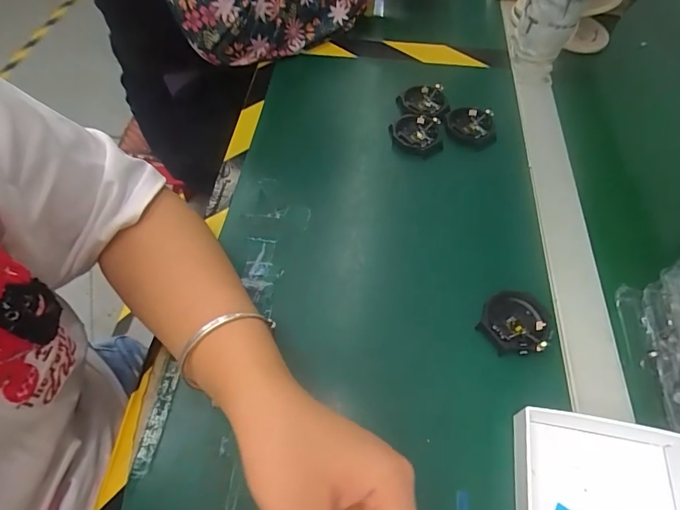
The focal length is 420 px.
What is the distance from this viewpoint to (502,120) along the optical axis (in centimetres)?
50.4

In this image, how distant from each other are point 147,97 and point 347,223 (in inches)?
18.61

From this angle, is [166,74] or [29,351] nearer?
[29,351]

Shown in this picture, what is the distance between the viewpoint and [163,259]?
10.72 inches

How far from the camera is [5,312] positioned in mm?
215

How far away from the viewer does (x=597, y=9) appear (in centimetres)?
48.7

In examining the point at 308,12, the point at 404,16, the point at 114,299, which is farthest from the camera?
the point at 404,16

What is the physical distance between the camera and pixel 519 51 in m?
0.487

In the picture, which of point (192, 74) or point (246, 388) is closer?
point (246, 388)

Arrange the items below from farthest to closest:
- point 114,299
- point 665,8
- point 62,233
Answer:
point 665,8, point 114,299, point 62,233

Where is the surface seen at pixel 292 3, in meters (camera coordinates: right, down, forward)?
(-0.053, -0.281, 0.469)

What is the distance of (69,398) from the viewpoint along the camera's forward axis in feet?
0.951

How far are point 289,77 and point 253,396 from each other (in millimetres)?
402

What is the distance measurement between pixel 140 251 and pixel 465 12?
60.6cm

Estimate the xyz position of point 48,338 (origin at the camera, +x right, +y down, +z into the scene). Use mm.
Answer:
(-167, 48, 241)

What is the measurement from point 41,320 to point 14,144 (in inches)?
3.85

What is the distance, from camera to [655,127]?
1085 mm

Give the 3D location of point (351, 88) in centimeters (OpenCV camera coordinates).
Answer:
(1.4, -19.5, 49.3)

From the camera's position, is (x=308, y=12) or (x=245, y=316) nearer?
(x=245, y=316)

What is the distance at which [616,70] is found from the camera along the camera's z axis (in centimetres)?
97.8

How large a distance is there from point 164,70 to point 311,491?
0.615 meters

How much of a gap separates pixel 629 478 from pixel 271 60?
511 mm

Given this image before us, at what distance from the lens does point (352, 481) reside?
191 mm
